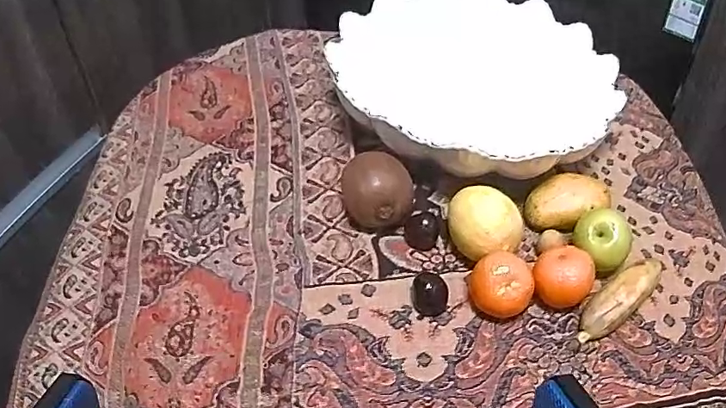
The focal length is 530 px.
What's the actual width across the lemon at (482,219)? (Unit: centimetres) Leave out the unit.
5.5
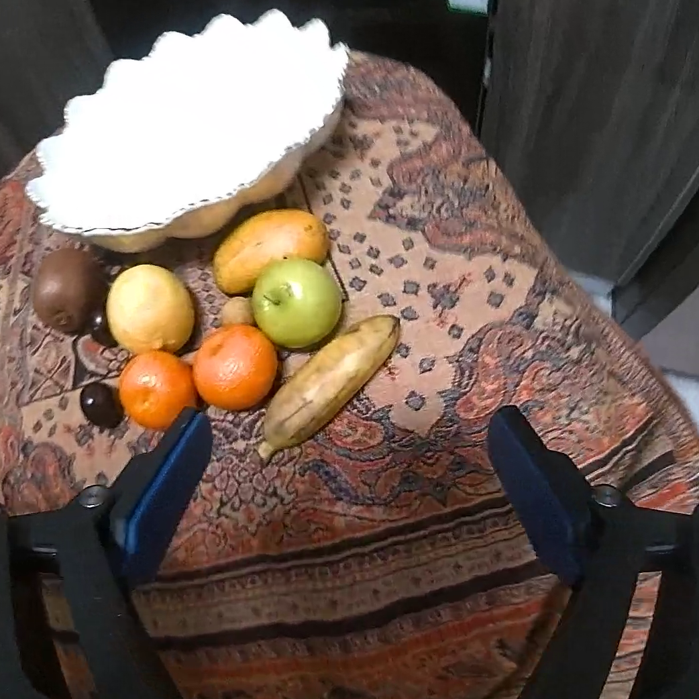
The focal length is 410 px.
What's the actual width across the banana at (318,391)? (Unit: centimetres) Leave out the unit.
2.9
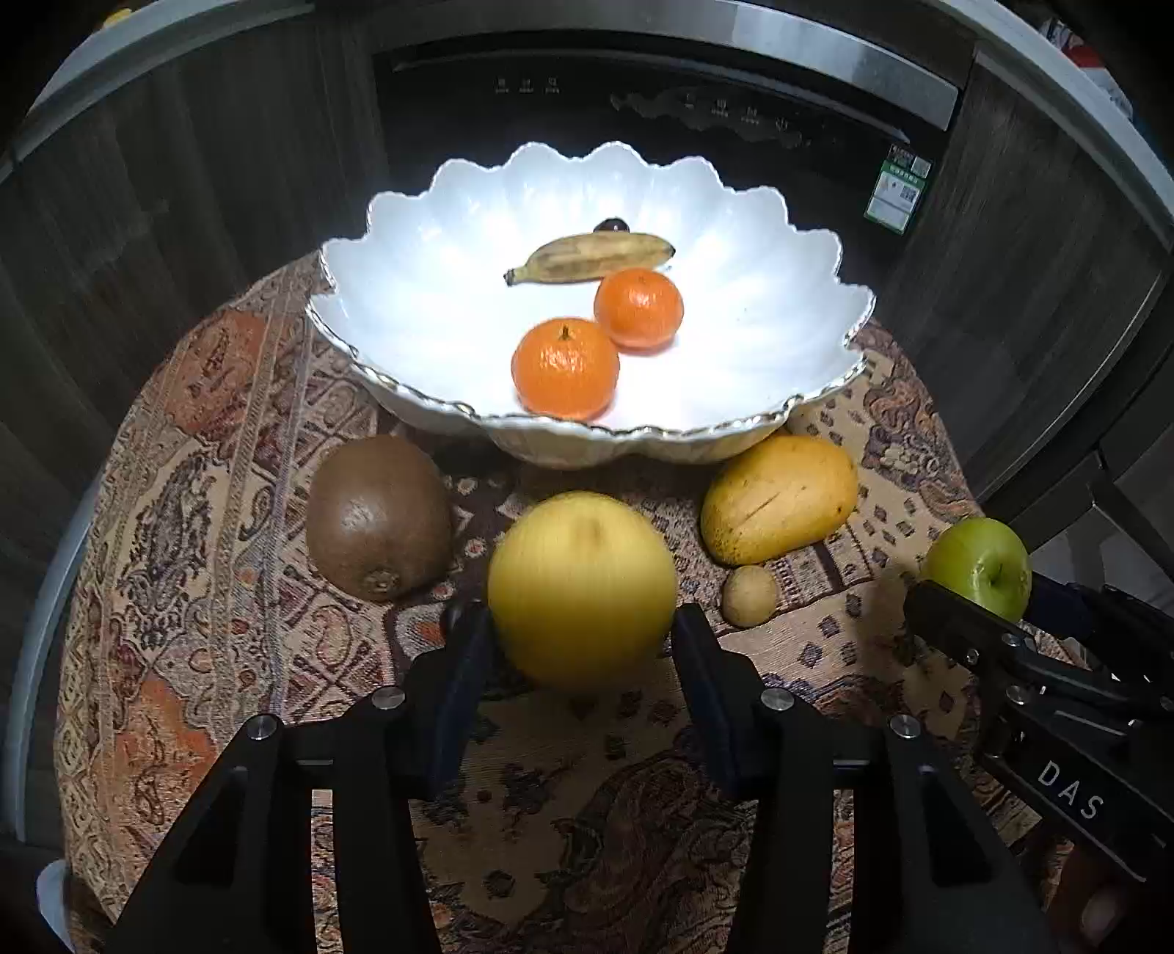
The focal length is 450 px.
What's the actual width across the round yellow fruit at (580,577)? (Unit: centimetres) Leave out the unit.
5.2
